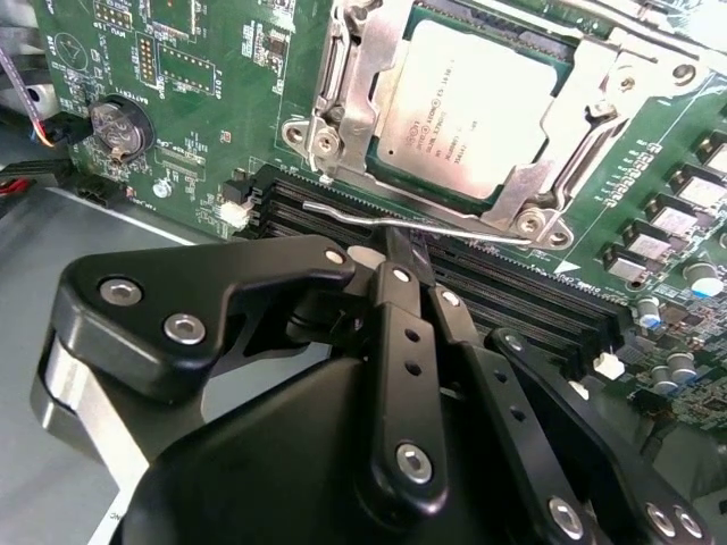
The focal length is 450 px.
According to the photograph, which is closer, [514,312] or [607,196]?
[607,196]

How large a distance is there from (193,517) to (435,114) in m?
0.11

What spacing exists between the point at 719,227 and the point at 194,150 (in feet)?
0.57

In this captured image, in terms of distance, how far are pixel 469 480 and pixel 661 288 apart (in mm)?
116

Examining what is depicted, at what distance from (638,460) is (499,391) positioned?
31 mm

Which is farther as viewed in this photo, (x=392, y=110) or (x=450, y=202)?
(x=450, y=202)

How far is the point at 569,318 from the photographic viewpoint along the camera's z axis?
0.541ft

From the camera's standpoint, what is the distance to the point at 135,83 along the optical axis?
0.16 m

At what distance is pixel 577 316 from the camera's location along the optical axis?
0.17 metres

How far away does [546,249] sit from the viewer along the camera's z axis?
6.04 inches

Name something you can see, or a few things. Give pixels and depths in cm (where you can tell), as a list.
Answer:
- cpu cover (347, 108): 13.2 cm
- thin wire locking lever (454, 231)
- coin battery (119, 127): 16.3 cm

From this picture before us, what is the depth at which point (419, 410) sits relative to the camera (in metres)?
0.07

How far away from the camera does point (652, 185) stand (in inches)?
5.08

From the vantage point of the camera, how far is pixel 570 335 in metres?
0.17

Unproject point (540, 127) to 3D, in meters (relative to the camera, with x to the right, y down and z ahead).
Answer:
(0.048, -0.039, 0.121)

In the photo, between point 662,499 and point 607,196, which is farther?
point 607,196

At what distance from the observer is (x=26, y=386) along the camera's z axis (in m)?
0.14

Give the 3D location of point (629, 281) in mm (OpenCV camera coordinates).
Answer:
(91, 4, 151)
